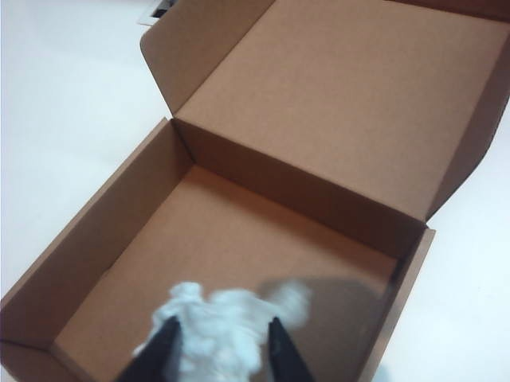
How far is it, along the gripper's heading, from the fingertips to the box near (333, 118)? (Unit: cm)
17.7cm
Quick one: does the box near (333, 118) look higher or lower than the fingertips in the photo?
higher
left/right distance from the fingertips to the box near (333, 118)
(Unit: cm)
5.6cm to the right
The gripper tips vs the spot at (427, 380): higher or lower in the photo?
higher
